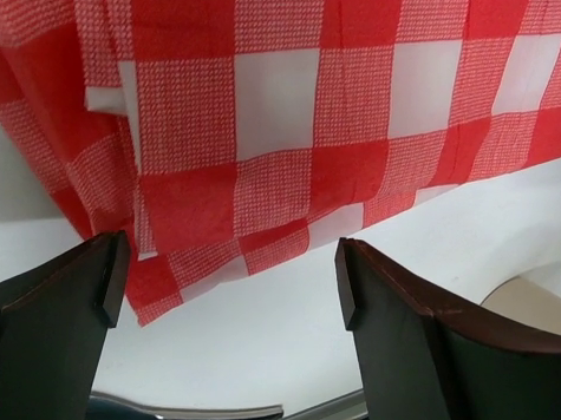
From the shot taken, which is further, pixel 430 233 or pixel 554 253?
pixel 554 253

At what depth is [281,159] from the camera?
0.484 ft

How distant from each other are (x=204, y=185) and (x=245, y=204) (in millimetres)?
17

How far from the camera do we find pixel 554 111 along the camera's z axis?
205mm

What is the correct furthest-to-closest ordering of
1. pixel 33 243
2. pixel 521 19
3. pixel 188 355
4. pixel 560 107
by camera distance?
pixel 188 355 > pixel 560 107 > pixel 521 19 > pixel 33 243

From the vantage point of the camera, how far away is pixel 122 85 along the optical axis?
11.3 cm

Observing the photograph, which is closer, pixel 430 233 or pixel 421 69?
pixel 421 69

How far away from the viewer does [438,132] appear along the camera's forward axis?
17.4cm

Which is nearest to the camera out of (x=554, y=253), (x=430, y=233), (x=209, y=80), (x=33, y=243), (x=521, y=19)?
(x=209, y=80)

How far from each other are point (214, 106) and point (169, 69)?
0.017 m

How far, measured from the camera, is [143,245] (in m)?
0.144

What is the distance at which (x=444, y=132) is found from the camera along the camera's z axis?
176 millimetres

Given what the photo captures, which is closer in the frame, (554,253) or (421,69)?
(421,69)

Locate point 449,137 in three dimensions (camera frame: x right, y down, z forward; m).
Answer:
(0.064, -0.028, 0.179)

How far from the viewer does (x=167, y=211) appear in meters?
0.136

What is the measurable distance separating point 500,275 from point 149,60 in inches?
13.57

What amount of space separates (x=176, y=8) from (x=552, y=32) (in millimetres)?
147

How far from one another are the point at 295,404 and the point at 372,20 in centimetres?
28.3

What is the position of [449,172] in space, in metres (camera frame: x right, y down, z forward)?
(0.068, -0.015, 0.191)

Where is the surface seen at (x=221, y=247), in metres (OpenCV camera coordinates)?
(-0.021, 0.013, 0.166)

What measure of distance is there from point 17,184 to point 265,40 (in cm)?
8.3

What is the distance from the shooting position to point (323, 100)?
0.476 ft

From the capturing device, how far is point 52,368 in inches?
3.92
